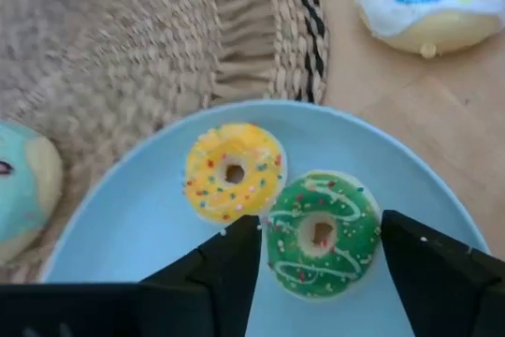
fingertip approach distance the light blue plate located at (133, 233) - 3 centimetres.
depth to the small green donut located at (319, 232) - 11 centimetres.
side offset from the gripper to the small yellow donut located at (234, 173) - Left: 4 centimetres.
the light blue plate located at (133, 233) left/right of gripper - Left.
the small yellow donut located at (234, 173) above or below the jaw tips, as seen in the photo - Above.
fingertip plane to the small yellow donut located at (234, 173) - 3 centimetres.
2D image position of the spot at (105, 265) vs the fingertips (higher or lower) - Lower.
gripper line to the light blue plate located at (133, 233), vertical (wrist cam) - Down: 2 centimetres.
